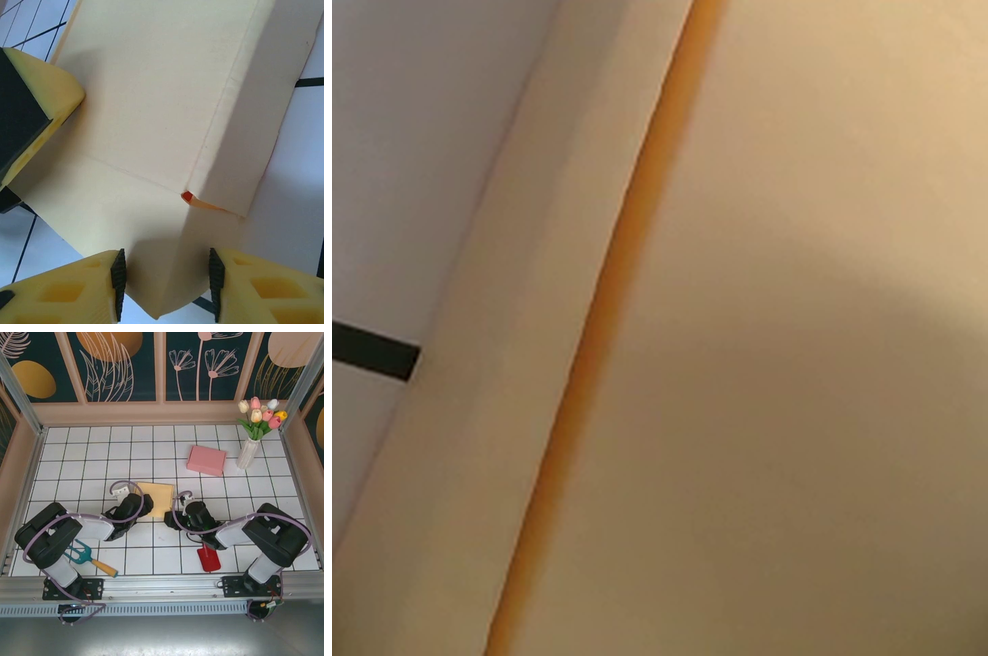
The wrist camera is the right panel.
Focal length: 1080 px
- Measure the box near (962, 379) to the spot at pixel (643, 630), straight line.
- approx 1.5 inches
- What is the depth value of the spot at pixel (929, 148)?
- The spot at pixel (929, 148) sits about 3.9 inches away.
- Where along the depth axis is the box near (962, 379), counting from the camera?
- 3.8 inches.
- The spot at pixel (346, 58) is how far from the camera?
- It's about 4.6 inches away.
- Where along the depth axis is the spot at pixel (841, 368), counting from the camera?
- Its depth is about 3.6 inches.
